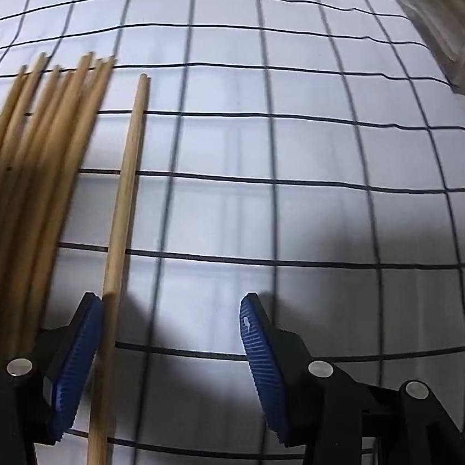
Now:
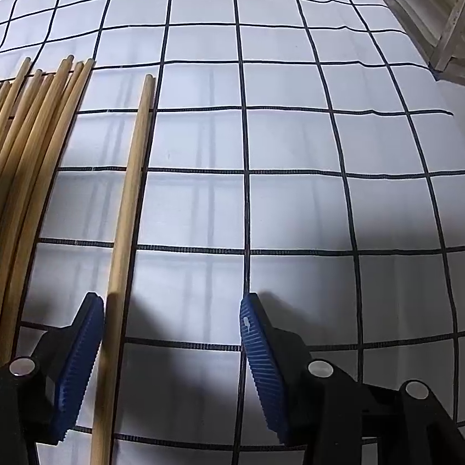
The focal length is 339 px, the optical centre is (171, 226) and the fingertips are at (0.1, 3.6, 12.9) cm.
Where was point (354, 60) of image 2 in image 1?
[377, 71]
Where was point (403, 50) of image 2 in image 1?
[425, 64]
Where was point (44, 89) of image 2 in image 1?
[63, 85]
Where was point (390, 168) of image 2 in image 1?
[412, 183]
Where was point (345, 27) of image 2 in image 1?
[368, 37]
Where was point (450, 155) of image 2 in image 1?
out of view
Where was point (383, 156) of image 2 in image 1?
[405, 170]
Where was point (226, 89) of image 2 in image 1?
[252, 95]
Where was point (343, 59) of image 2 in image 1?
[367, 70]
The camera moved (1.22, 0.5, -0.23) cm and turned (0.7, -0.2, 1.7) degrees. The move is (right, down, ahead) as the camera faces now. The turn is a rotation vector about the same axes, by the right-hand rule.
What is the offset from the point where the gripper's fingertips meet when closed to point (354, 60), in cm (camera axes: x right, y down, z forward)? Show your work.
In image 1: (377, 71)
Lens distortion: too large to triangulate
Depth by eye ≈ 16.6 cm
Right of the camera ≈ 11.1 cm
Down from the camera ≈ -10.1 cm
Offset = (right, down, depth) − fingertips = (11.1, -10.1, 16.6) − (0.1, 3.6, 12.9) = (11.0, -13.7, 3.7) cm
Between the fingers? no
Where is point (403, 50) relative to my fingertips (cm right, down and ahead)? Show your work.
In image 1: (425, 64)
Lens distortion: too large to triangulate
Depth by eye ≈ 15.9 cm
Right of the camera ≈ 15.1 cm
Down from the camera ≈ -11.4 cm
Offset = (right, down, depth) − fingertips = (15.1, -11.4, 15.9) − (0.1, 3.6, 12.9) = (15.0, -15.0, 3.0) cm
Between the fingers? no
